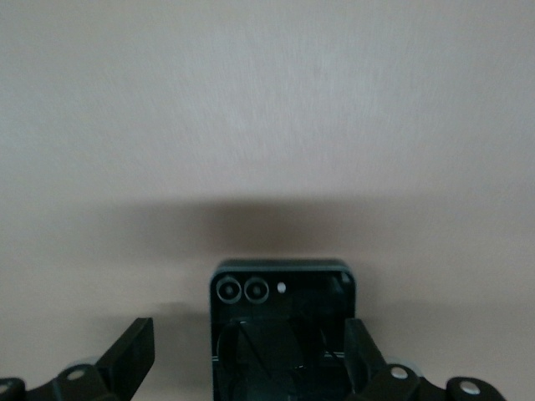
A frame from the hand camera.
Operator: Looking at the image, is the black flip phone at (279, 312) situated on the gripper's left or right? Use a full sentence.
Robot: The black flip phone at (279, 312) is positioned to the gripper's right.
